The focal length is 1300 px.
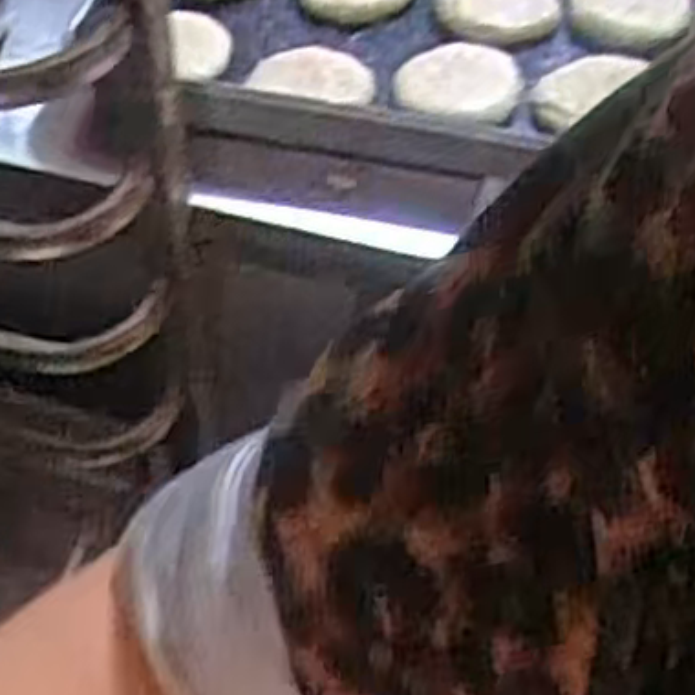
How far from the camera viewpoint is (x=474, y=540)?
28.1 centimetres

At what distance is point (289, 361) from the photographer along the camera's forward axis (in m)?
0.909

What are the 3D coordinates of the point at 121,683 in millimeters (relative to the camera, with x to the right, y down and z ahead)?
(-58, 86, 339)

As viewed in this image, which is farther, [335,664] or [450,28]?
[450,28]

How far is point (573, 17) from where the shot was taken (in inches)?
34.83

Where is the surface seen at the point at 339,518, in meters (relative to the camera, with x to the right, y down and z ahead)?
(-0.002, 0.038, 0.296)

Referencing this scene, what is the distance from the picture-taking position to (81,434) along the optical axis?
0.916m

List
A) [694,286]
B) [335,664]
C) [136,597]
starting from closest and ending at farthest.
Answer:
[694,286] → [335,664] → [136,597]

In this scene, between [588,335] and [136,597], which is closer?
[588,335]

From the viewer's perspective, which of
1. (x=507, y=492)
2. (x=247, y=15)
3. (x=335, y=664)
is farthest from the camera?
(x=247, y=15)

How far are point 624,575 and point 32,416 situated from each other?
706 mm

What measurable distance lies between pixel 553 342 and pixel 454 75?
1.950 feet

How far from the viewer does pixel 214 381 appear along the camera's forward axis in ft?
3.000

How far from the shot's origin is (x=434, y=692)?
0.289m

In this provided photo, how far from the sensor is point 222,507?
1.115ft

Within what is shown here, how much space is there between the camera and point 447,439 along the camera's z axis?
0.285 m

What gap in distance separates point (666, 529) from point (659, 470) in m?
0.011

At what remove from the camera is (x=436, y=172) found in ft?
2.593

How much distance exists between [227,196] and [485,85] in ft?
0.633

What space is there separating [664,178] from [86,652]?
0.644ft

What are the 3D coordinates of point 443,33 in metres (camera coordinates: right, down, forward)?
(0.064, -0.209, 0.862)

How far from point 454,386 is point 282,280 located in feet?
1.841

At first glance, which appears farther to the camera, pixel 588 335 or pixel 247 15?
pixel 247 15
